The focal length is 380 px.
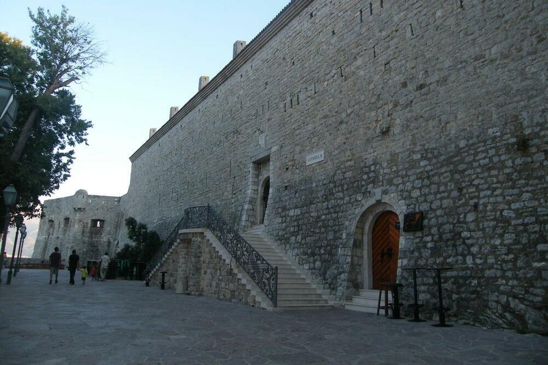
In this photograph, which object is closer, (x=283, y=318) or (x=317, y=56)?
(x=283, y=318)

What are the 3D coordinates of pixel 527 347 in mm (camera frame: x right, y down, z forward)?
(3176, 2066, 4719)

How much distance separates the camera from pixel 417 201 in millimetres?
7941

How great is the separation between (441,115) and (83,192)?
33.4 m

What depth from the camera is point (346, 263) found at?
9219 millimetres

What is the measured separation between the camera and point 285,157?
12578mm

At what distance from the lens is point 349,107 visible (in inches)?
404

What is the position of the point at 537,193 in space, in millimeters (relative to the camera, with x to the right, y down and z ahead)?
(4203, 179, 6023)

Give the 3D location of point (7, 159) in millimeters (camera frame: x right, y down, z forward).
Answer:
(-8600, -751, 12172)

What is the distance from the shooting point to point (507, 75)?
22.3ft

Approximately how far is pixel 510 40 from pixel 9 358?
8.67 meters

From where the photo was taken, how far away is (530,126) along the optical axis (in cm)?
631

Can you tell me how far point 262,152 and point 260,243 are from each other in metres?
3.66

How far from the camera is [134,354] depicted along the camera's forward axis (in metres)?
3.98

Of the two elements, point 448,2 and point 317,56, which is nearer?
point 448,2

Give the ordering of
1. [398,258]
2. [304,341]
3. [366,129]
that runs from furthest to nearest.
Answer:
[366,129], [398,258], [304,341]

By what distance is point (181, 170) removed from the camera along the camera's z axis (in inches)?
848

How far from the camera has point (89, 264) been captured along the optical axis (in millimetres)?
19672

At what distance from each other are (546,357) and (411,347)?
1.43 meters

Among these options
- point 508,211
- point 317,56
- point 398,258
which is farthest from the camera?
point 317,56

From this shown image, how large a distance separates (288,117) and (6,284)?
10.5 m

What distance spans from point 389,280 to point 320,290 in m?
1.83

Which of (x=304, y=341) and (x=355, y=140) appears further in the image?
(x=355, y=140)
